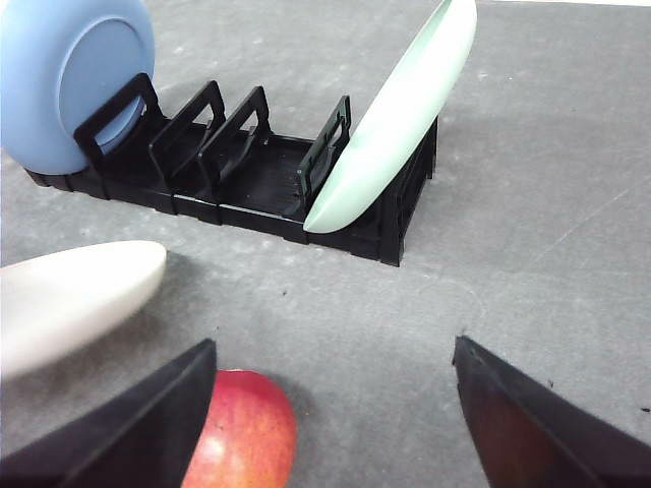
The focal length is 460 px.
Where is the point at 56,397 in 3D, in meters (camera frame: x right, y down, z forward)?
(-0.197, 0.110, 0.328)

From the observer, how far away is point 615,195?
382 mm

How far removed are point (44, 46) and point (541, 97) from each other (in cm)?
45.3

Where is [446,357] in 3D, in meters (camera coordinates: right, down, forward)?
(0.075, 0.077, 0.311)

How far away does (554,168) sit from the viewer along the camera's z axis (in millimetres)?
411

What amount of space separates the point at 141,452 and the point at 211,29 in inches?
27.96

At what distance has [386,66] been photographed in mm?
558

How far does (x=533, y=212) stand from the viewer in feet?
1.253

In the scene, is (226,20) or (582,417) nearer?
(582,417)

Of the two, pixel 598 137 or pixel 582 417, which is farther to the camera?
pixel 598 137

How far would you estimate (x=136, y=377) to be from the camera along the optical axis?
12.98 inches

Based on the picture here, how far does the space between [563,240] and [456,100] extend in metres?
0.208

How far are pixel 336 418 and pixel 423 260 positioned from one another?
0.456ft

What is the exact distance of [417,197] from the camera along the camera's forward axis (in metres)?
0.406

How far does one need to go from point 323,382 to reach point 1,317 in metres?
0.211

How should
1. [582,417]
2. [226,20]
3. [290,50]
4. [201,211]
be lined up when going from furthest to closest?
[226,20] > [290,50] > [201,211] > [582,417]

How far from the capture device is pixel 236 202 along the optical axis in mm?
427

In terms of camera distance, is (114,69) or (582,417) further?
(114,69)

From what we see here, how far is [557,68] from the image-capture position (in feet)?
1.661

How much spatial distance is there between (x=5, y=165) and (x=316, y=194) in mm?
387

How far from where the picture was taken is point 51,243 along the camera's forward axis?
16.96 inches

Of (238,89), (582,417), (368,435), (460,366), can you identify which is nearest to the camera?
(582,417)

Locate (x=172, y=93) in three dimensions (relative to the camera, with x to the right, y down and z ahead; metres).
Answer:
(-0.204, -0.188, 0.581)
